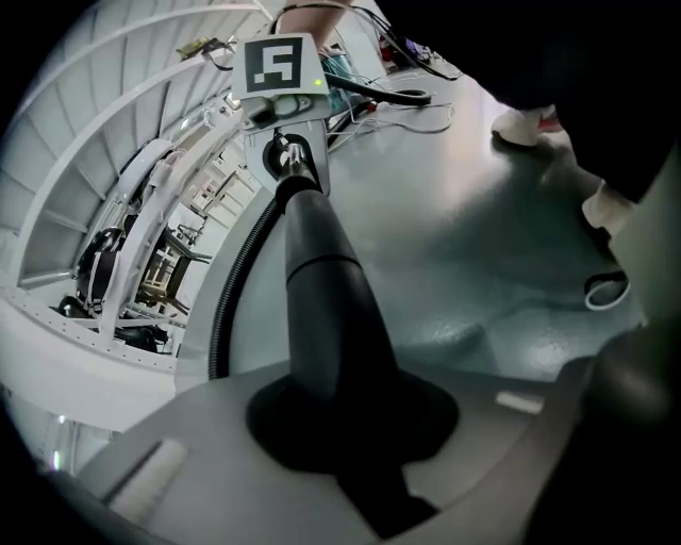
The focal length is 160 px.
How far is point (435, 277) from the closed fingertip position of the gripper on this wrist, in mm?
112

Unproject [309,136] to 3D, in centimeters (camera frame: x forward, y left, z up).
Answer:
(14.4, 3.9, 14.9)

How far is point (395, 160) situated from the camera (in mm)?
286

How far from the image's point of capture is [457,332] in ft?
0.410

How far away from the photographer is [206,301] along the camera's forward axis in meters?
0.389

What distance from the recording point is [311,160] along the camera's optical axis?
163 mm

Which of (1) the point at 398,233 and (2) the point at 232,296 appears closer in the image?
(1) the point at 398,233

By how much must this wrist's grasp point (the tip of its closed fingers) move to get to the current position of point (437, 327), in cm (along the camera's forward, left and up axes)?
(2.6, -8.1, 0.0)

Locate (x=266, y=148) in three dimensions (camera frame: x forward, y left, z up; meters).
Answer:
(0.142, 0.087, 0.137)

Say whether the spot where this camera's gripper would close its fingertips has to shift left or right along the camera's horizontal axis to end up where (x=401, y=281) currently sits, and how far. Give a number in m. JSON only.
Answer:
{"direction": "right", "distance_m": 0.056}

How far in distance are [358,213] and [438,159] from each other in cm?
19.1

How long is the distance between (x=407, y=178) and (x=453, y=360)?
0.902 ft

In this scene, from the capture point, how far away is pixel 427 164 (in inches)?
9.50

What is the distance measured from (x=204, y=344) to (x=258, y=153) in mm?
434

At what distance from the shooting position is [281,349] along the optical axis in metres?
0.201

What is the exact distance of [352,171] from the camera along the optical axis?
328mm

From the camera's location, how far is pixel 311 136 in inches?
5.67

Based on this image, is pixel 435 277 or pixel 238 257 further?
pixel 238 257

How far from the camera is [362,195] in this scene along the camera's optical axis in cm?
27.3

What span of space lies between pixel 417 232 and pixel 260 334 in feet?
0.913

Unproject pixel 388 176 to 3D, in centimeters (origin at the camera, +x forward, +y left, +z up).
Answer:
(26.8, -8.3, 17.9)

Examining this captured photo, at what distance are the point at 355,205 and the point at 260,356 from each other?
0.291 m

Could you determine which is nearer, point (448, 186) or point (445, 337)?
point (445, 337)

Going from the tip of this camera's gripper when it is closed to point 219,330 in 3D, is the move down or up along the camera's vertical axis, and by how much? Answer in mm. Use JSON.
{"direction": "down", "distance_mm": 68}

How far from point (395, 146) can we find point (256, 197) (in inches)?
21.33

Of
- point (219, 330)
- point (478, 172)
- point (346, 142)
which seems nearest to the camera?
point (478, 172)

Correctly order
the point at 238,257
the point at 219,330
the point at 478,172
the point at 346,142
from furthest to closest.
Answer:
1. the point at 346,142
2. the point at 238,257
3. the point at 219,330
4. the point at 478,172
